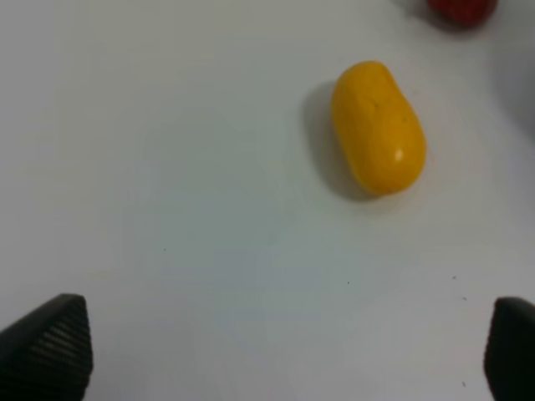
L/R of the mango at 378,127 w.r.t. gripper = right
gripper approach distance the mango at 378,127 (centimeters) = 25
